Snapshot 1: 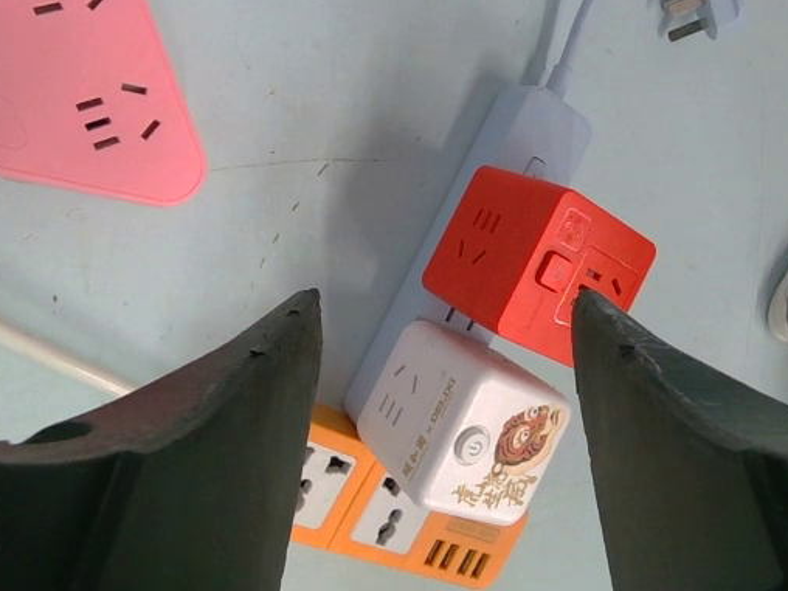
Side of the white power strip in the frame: right.
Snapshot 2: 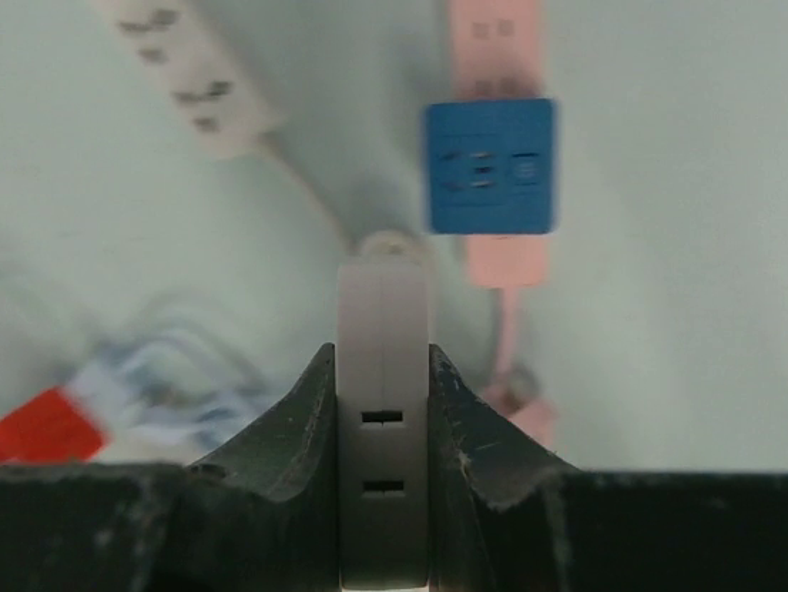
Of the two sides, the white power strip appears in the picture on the left.
